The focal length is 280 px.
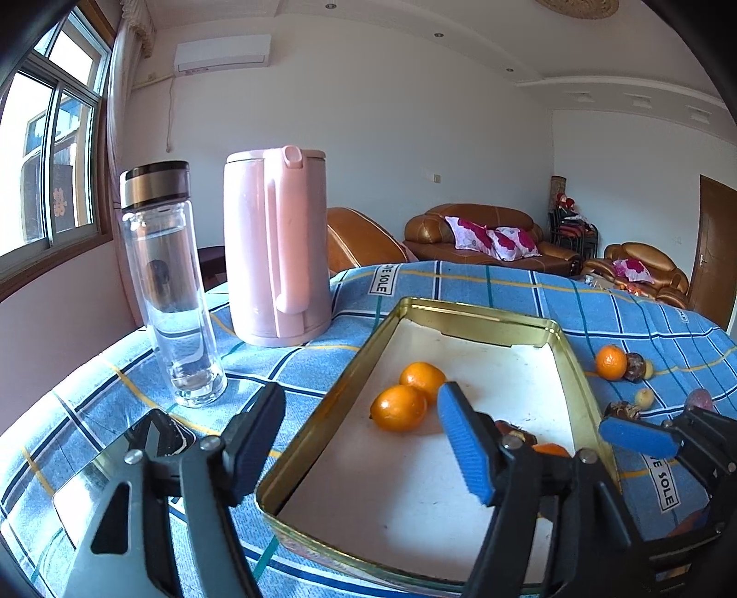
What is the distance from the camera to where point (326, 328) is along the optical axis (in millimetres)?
368

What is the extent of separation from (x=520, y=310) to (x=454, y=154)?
296.1 centimetres

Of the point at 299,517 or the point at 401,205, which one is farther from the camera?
the point at 401,205

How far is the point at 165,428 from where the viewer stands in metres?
0.18

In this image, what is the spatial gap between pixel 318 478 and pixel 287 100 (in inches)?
101.74

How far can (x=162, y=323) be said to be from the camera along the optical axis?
19.3cm

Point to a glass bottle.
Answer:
(171, 295)

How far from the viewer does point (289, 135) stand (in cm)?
195.7

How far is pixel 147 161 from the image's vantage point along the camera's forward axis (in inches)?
59.89

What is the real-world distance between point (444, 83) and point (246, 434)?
345.7 centimetres

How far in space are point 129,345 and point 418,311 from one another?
0.37 m

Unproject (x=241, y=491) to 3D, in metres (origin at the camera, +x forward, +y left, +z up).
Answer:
(0.064, 0.034, -0.051)

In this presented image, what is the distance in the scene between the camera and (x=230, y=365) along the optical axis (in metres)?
0.29

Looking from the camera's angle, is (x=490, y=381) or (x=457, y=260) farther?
(x=457, y=260)

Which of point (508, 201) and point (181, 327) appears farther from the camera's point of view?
point (508, 201)

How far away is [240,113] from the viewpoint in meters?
1.70

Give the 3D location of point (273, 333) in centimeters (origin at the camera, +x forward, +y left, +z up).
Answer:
(32.0, 10.2, -2.3)

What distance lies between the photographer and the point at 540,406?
0.702ft

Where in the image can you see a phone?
(115, 465)

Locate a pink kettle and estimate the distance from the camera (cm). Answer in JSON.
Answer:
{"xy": [277, 249], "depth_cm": 24.4}
